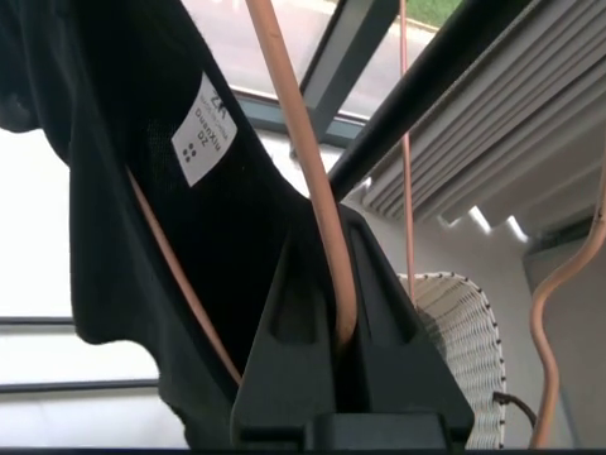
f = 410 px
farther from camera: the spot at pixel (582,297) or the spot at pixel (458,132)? The spot at pixel (582,297).
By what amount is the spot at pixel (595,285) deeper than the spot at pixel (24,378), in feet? About 1.8 ft.
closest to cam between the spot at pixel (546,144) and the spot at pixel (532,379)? The spot at pixel (546,144).
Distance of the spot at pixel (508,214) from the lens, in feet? About 4.7 ft.
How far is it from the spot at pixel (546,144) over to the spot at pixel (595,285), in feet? About 2.1 ft.
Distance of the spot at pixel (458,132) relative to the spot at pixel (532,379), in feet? About 3.3 ft.
